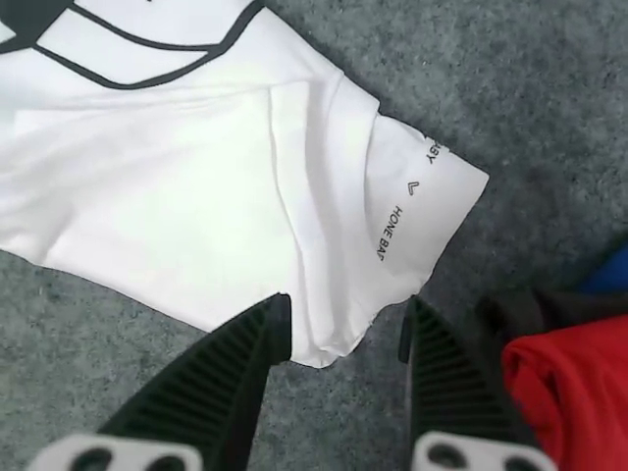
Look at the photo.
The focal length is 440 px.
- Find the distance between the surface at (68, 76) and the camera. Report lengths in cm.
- Around 17.8 cm.
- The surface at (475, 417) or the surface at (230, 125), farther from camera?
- the surface at (230, 125)
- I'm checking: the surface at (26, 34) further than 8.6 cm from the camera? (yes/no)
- Yes
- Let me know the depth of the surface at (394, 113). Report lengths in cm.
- I'd estimate 19.1 cm.
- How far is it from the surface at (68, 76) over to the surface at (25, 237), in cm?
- That's roughly 6.7 cm.
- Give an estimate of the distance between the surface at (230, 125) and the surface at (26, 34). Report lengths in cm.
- Best guess: 8.6 cm.
